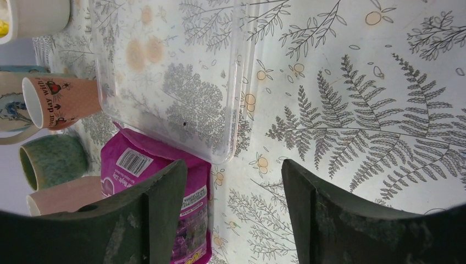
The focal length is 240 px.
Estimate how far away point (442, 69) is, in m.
0.136
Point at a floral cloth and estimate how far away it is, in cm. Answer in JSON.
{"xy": [351, 98], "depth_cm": 16.7}
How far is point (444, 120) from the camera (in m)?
0.140
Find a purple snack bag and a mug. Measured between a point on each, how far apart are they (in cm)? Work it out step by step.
Purple snack bag: pixel (134, 155), depth ≈ 25.8 cm
Mug: pixel (52, 154), depth ≈ 43.1 cm
Gap across the image ≈ 22.6 cm
Depth gap = 43.1 - 25.8 = 17.3 cm
Total distance = √(gap across the image² + depth gap²) = √(22.6² + 17.3²) = 28.5 cm
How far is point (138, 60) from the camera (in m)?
0.300
